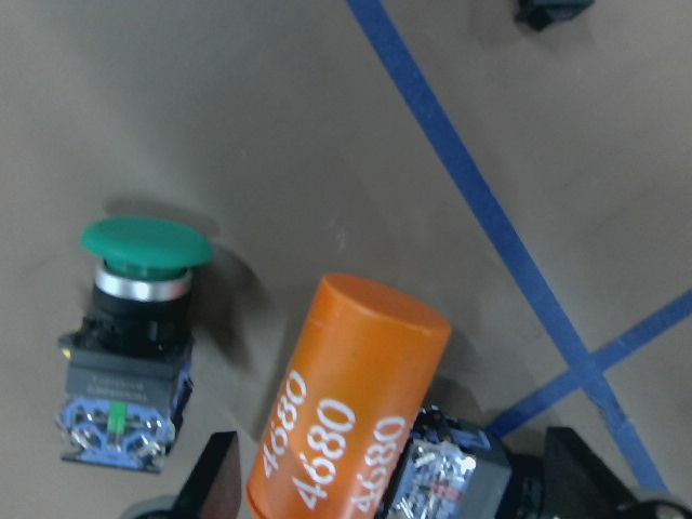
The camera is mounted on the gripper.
In this wrist-cam shot, is the green button at (149,249) on the left or the right side of the fingers? Left
How far off is the green button at (149,249) from whoever took this picture? Roughly is fine. Don't use digits. Six inches
